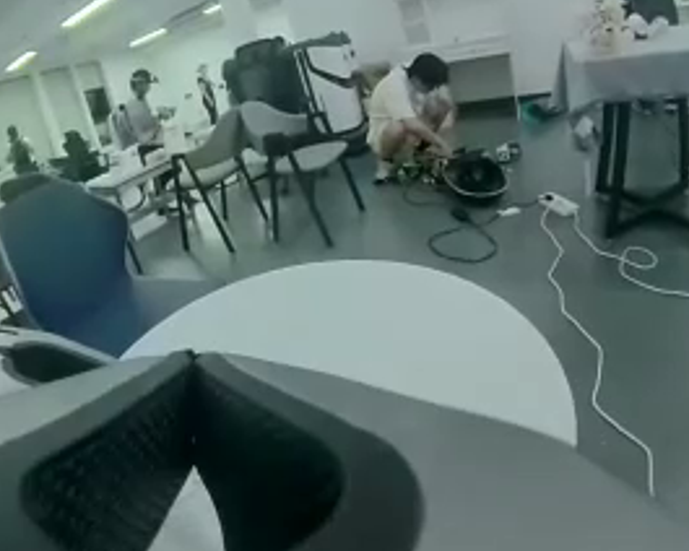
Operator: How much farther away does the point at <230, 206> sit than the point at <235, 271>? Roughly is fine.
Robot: 108 centimeters
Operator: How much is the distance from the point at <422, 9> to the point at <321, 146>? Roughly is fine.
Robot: 305 centimeters
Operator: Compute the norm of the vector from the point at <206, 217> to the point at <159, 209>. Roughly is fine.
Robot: 58 centimeters
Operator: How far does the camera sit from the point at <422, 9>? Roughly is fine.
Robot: 423 centimeters
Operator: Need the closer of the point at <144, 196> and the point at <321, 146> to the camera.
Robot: the point at <321, 146>
